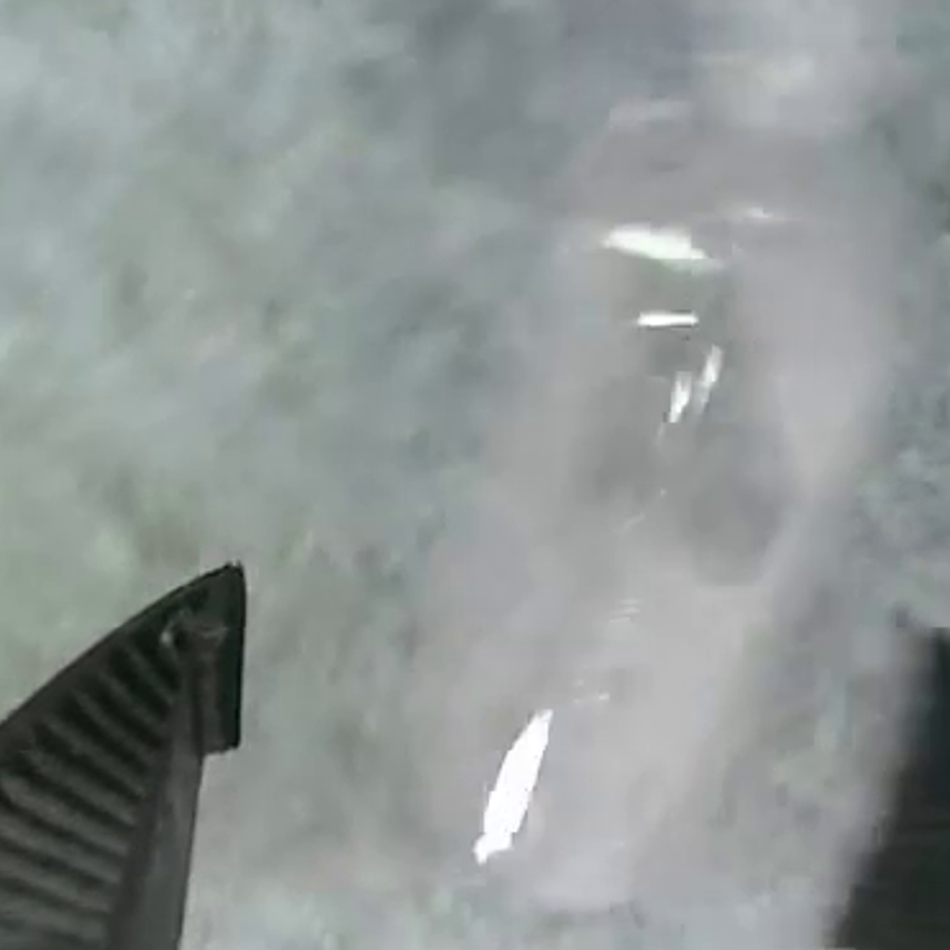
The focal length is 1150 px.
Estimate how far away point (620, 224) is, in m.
0.145
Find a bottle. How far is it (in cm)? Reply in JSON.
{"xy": [690, 410], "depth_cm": 15.6}
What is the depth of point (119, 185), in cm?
14.8
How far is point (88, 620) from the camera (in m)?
0.180
